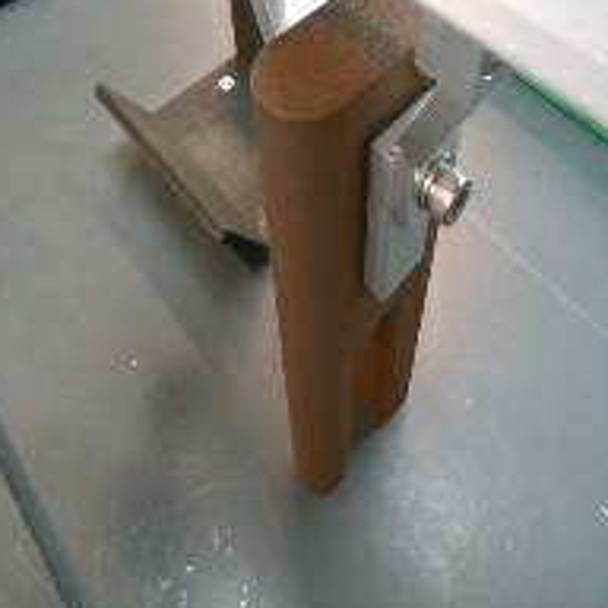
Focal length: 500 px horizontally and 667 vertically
**Question:** Is the spot at (194,315) nearer the camera than the spot at (191,20), or is it the reverse?
**Answer:** The spot at (194,315)

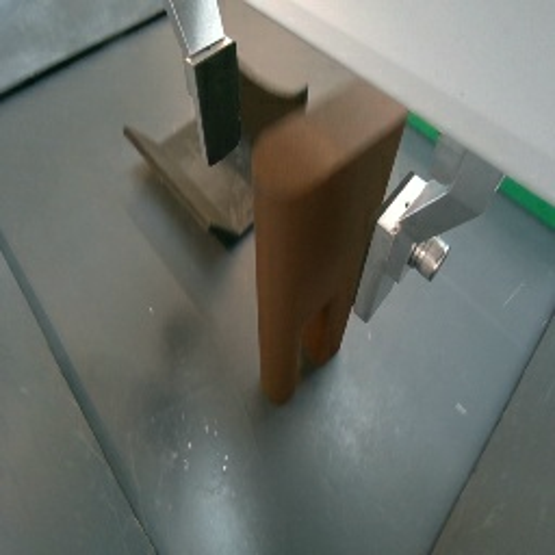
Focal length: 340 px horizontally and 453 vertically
**Question:** Is the spot at (315,50) nearer the camera than the spot at (269,248), or is it the reverse?
**Answer:** The spot at (269,248)

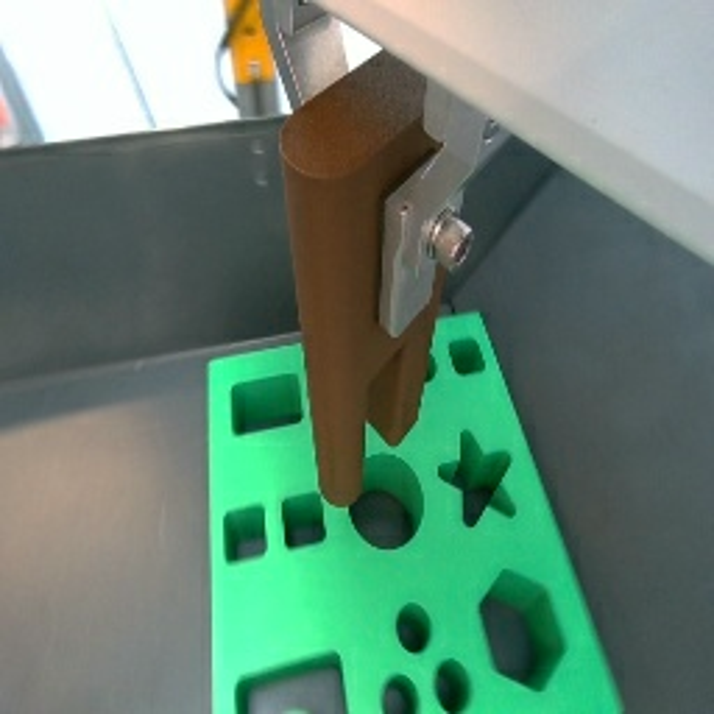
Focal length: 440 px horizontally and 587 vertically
**Question:** Is the spot at (640,263) nearer the camera than the spot at (341,676), or is it the reverse?
**Answer:** The spot at (341,676)

